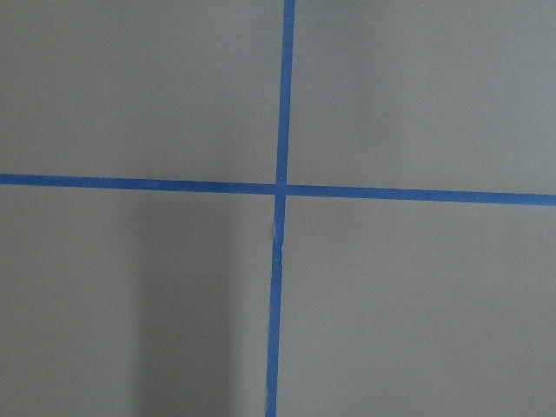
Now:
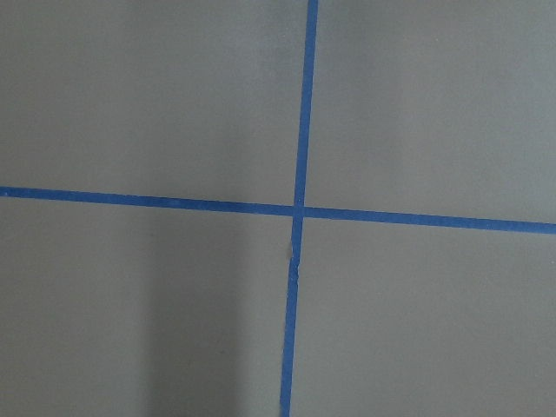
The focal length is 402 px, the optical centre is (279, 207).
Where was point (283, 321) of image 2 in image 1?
[268, 303]
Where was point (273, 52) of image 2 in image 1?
[250, 23]
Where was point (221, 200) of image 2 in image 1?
[200, 180]
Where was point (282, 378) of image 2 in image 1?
[269, 361]
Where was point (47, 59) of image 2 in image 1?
[13, 37]
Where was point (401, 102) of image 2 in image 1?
[386, 72]
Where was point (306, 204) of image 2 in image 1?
[288, 182]
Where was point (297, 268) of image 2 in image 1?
[281, 248]
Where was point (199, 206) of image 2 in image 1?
[177, 187]
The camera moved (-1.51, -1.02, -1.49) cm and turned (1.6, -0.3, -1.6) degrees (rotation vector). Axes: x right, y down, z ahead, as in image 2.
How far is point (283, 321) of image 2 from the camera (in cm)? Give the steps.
In image 1: (268, 303)
Lens distortion: small
With the camera's turn undone = (268, 303) rotated by (-1.6, 0.3, 1.6) degrees = (267, 315)
Parallax in x = 267 - 283 = -16 px
Pixels from centre = 267 - 279 = -12 px
Depth = (focal length · move right - pixels from centre · move ahead) / parallax = (402 · (-1.51) - (-12) · (-1.49)) / (-16) = (-607.02 - 17.88) / (-16) = -624.9 / (-16) = 39.1 cm
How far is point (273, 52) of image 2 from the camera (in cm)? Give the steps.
In image 1: (250, 23)
Lens distortion: small
With the camera's turn undone = (250, 23) rotated by (-1.6, 0.3, 1.6) degrees = (257, 36)
Parallax in x = 257 - 273 = -16 px
Pixels from centre = 257 - 279 = -22 px
Depth = (focal length · move right - pixels from centre · move ahead) / parallax = (402 · (-1.51) - (-22) · (-1.49)) / (-16) = (-607.02 - 32.78) / (-16) = -639.8 / (-16) = 40.0 cm
